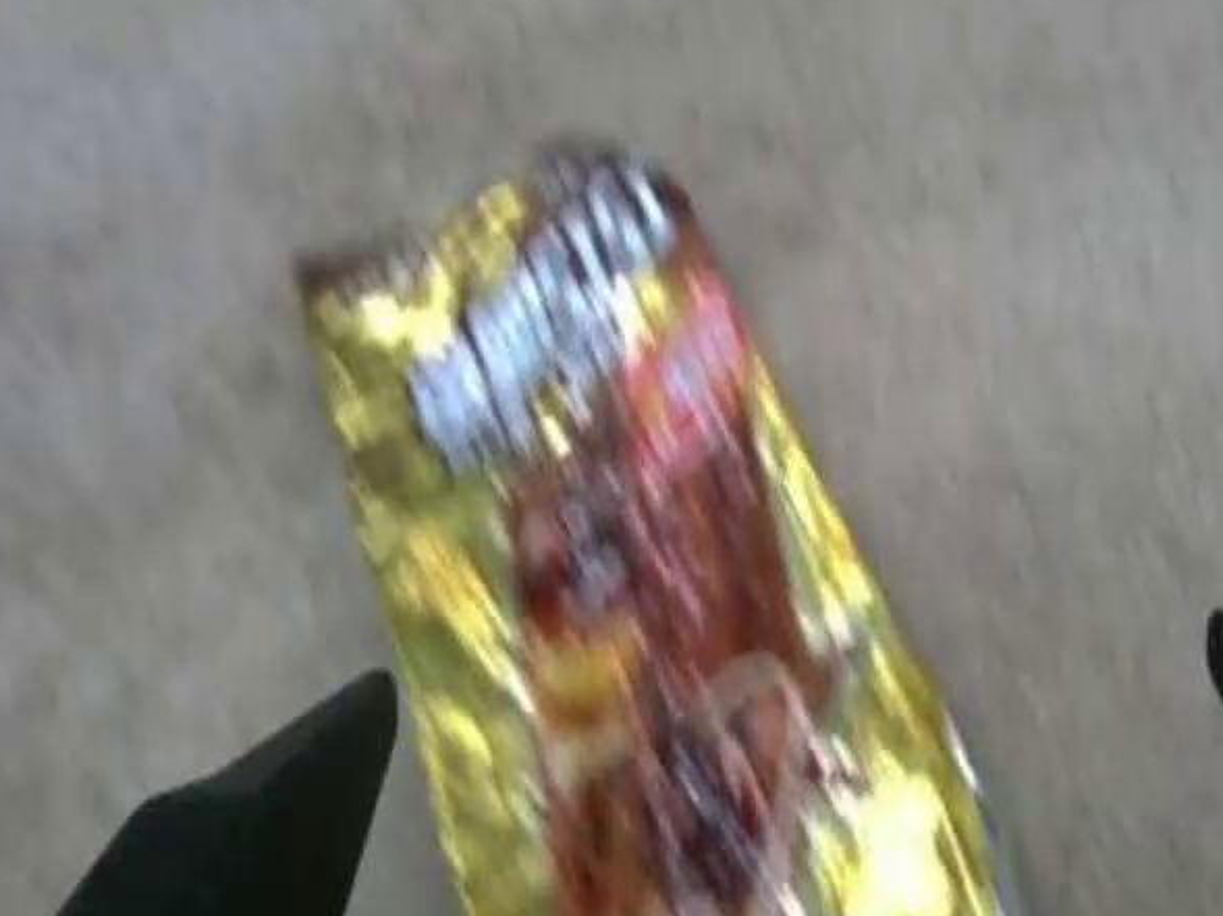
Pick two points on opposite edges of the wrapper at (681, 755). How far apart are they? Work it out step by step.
Real size ≈ 7.3 cm
Edge pixels: (439, 823), (931, 686)
Size in pixels = √((931 - 439)² + (823 - 686)²) = 511 px
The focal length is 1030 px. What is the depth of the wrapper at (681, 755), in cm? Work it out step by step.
Depth = focal length · real size / size in pixels = 1030 · 7.3 / 511 = 14.7 cm
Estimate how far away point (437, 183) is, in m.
0.21
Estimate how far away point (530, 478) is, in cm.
17.1
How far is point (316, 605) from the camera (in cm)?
17.5
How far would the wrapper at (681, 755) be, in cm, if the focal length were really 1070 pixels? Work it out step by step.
Depth = focal length · real size / size in pixels = 1070 · 7.3 / 511 = 15.3 cm
